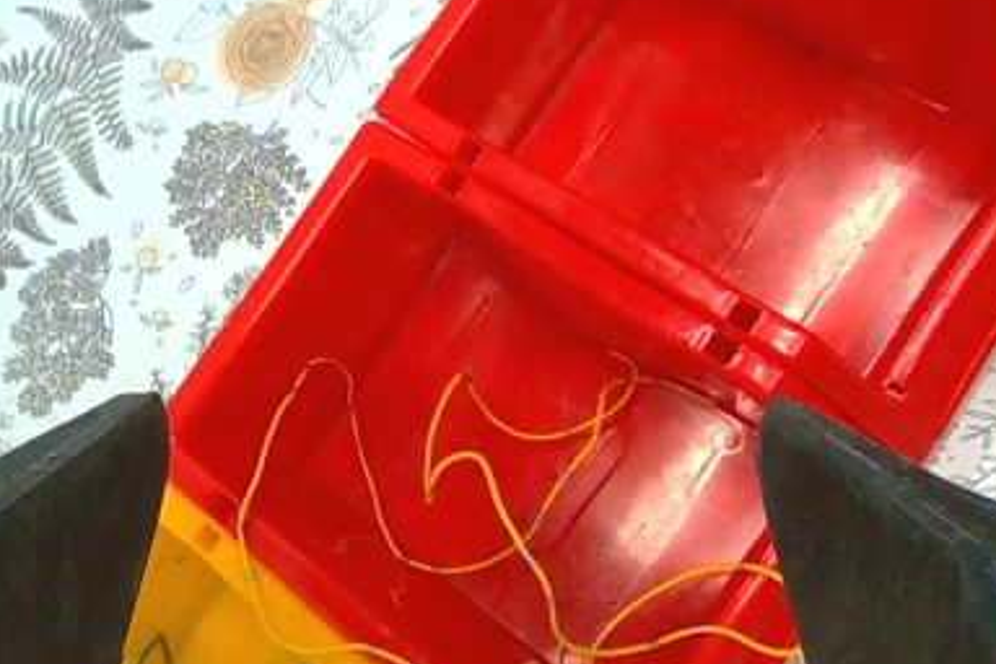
can u tell if the floral table cover seen at column 22, row 224 is left or right of gripper Left
How far apart are the fingertips and the red tray seen at column 831, row 115? Round it. Approx. 0.24 metres
From the tips of the fingers, how far forward along the approach axis is the floral table cover seen at column 22, row 224? Round it. Approx. 0.21 metres
